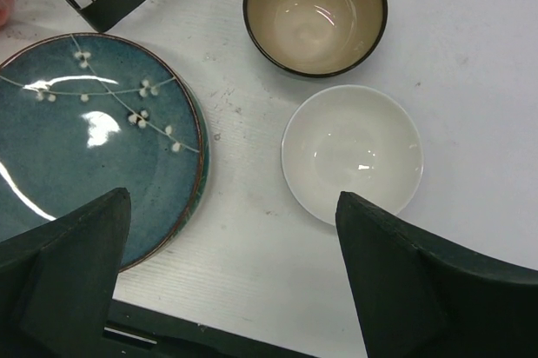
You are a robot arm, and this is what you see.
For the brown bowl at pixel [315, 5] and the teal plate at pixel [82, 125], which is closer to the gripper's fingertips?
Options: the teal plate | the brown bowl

the teal plate

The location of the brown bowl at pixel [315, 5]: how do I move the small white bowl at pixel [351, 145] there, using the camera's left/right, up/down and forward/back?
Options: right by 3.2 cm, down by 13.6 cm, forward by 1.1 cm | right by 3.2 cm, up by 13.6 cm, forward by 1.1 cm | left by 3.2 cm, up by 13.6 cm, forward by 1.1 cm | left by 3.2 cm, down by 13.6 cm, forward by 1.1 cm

left by 3.2 cm, up by 13.6 cm, forward by 1.1 cm

